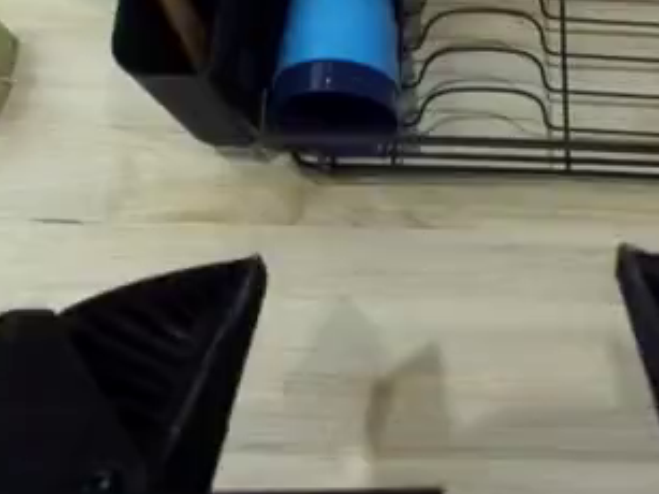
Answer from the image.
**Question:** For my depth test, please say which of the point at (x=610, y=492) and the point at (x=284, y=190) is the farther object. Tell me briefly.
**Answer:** Looks like the point at (x=284, y=190).

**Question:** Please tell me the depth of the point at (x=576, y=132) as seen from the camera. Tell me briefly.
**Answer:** 501 mm from the camera.

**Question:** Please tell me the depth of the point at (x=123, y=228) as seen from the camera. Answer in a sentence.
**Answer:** It's 515 mm away.

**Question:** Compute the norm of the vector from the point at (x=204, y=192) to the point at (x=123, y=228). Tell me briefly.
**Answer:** ~55 mm

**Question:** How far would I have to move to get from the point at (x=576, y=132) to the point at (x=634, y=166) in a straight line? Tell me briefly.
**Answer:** About 44 mm apart.

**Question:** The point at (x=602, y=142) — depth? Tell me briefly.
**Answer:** About 471 mm.

